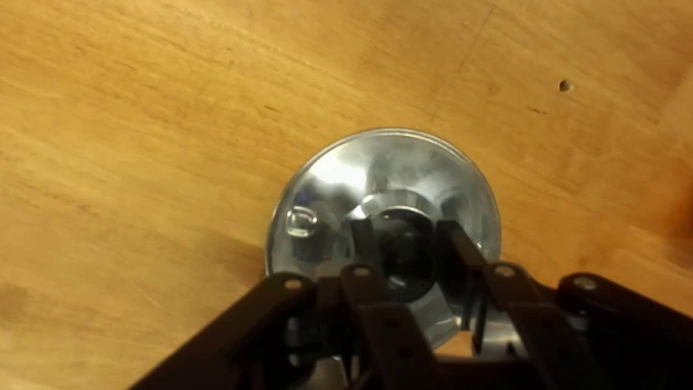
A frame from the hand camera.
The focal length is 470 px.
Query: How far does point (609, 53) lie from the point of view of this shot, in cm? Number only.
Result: 35.7
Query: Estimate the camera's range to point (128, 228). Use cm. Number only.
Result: 32.8
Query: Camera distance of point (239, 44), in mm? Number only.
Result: 307
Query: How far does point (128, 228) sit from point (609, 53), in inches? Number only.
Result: 14.6
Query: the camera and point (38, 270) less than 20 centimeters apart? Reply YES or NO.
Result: NO
